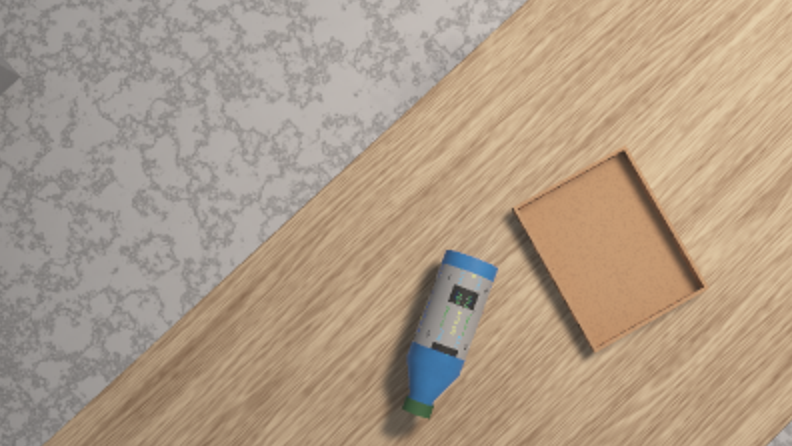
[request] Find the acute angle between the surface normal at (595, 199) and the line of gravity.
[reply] Approx. 0°.
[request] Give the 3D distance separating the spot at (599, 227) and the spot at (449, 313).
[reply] Approx. 191 mm.
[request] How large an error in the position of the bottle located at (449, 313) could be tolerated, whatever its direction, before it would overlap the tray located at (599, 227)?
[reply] Approx. 47 mm.
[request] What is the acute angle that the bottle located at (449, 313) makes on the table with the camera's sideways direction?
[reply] Approx. 69°.
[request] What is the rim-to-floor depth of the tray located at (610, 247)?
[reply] Approx. 13 mm.
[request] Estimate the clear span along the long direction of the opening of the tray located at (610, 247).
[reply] Approx. 166 mm.
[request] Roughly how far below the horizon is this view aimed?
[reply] Approx. 80°.
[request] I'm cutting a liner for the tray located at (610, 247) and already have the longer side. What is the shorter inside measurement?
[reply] Approx. 129 mm.
